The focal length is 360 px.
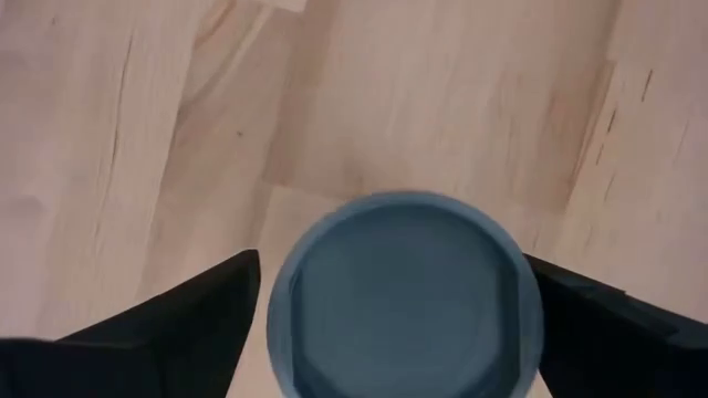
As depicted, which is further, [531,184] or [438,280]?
[531,184]

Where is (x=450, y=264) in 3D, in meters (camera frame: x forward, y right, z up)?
(0.088, 0.025, -0.016)

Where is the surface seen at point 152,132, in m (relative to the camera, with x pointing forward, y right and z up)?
(0.169, -0.094, 0.033)

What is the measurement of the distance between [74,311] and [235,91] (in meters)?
0.134

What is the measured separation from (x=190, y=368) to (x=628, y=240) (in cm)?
18.8

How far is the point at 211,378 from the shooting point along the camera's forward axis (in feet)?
0.249

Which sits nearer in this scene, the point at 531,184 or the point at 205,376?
the point at 205,376

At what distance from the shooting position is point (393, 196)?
0.288ft

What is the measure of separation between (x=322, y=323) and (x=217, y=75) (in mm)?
131

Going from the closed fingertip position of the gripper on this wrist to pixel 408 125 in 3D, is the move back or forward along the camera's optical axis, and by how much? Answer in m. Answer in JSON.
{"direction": "forward", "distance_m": 0.056}

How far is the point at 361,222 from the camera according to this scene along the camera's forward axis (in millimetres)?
88

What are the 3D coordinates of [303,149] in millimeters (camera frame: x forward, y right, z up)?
(167, -22, 24)

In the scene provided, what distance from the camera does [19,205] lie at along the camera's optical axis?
17.3 cm

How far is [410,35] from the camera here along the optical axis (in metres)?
0.163

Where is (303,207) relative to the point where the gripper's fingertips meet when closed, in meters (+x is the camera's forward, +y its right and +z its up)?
(0.059, -0.032, 0.015)

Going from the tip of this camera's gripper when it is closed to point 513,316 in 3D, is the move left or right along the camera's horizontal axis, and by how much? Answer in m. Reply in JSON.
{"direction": "right", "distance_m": 0.030}

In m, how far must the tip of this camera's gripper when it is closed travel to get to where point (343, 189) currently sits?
0.065

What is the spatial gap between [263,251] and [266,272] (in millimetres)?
10

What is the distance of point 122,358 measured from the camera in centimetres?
5.0

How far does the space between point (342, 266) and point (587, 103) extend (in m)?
0.147

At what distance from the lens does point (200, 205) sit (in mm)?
170

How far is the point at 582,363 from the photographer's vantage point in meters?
0.074

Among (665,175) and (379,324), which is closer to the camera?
(379,324)

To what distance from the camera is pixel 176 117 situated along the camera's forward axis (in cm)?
16.8
